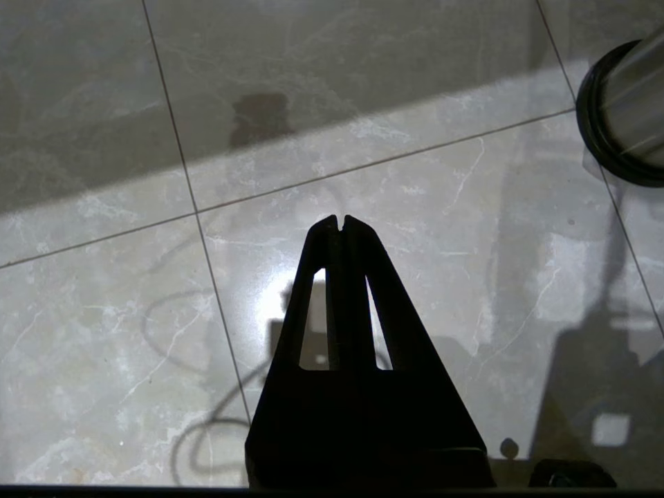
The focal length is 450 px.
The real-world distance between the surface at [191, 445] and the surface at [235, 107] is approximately 0.510 m.
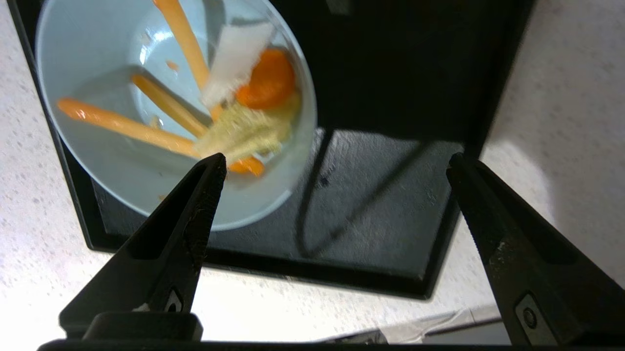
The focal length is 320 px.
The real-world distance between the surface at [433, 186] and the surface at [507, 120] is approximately 0.052 m.
